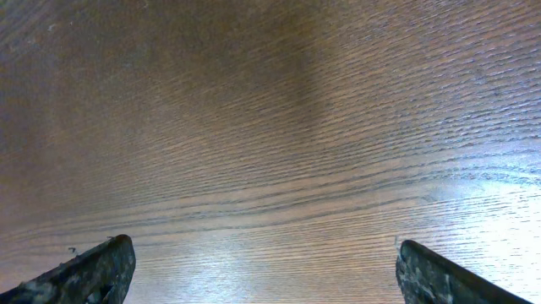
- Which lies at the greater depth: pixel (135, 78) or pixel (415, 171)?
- Pixel (135, 78).
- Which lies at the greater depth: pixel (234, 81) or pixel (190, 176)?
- Pixel (190, 176).
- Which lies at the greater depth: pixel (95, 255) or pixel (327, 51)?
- Pixel (327, 51).
